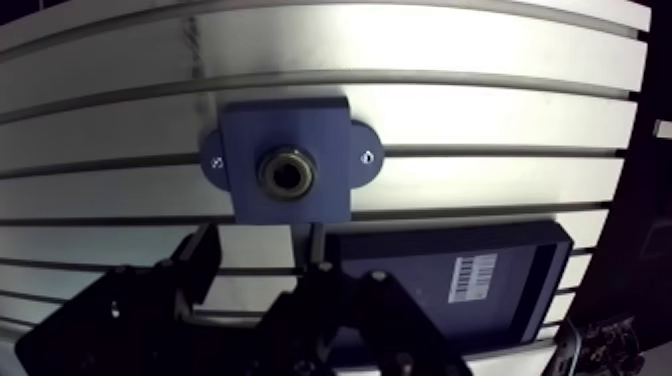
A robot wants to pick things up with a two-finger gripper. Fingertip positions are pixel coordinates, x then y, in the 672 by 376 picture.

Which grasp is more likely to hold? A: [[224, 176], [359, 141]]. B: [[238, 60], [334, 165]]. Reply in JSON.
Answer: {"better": "A", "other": "finger_hits_object"}

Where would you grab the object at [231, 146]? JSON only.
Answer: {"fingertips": [[220, 161], [361, 155]]}

